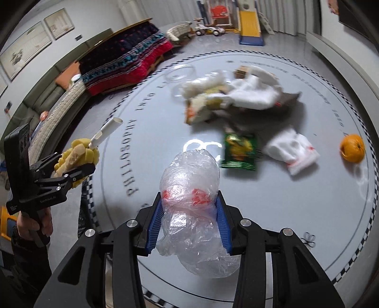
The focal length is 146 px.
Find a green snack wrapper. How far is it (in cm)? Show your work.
Pixel: (240, 151)
Endpoints: (237, 168), (242, 135)
Apparent size = √((242 − 237)² + (168 − 135)²) = 33 px
True size ≈ 4.7 cm
Depth = focal length × true size ÷ apparent size = 146 × 4.7 ÷ 33 = 20.8 cm
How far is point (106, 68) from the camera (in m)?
1.13
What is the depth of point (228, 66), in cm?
38.3
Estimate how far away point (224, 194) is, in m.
0.20
